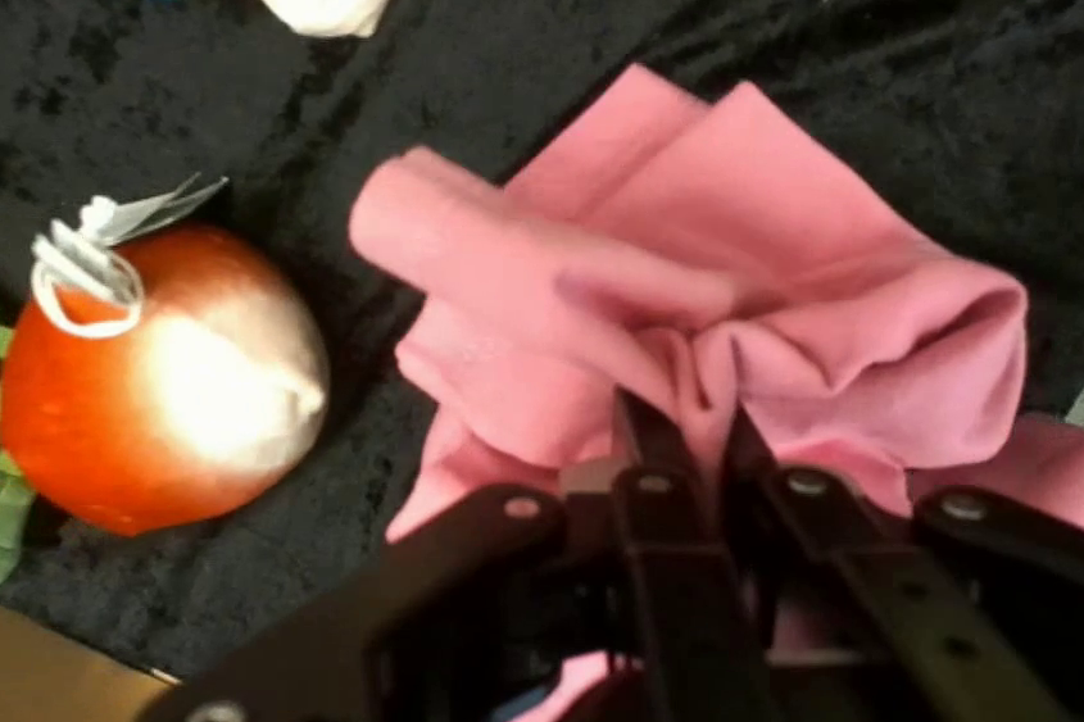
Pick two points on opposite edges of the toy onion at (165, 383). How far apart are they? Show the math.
True size ≈ 7.6 cm
Opposite edges: (17, 467), (305, 306)
Size in the image = sqrt((305 - 17)^2 + (467 - 306)^2) = 330 px
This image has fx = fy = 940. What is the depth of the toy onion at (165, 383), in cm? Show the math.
Depth = focal length * true size / size in the image = 940 * 7.6 / 330 = 21.6 cm
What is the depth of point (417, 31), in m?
0.243
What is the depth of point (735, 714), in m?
0.077
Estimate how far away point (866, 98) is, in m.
0.236
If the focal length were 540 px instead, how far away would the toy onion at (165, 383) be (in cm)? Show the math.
Depth = focal length * true size / size in the image = 540 * 7.6 / 330 = 12.4 cm
